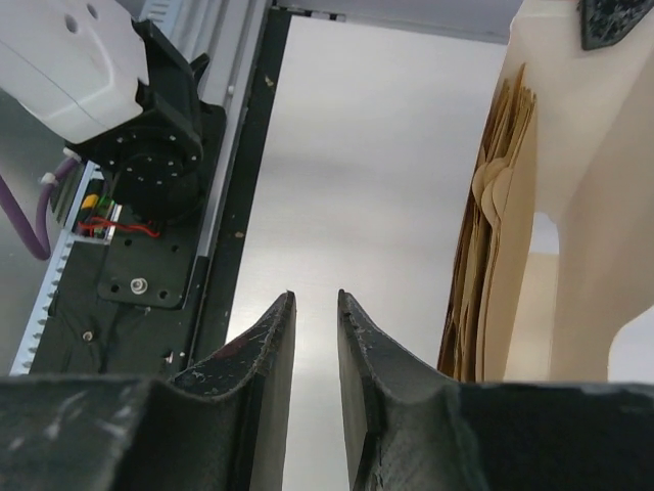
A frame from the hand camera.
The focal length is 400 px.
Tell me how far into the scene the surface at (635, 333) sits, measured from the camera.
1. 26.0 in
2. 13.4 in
2.

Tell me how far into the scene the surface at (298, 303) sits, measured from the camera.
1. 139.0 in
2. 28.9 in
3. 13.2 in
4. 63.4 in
3.

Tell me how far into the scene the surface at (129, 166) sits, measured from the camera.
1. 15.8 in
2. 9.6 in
2.

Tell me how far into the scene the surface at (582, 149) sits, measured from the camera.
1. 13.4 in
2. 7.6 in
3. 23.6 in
2.

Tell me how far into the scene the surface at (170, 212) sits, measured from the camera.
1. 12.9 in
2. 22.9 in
1.

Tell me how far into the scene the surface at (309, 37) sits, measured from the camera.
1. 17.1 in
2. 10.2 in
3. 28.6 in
1.

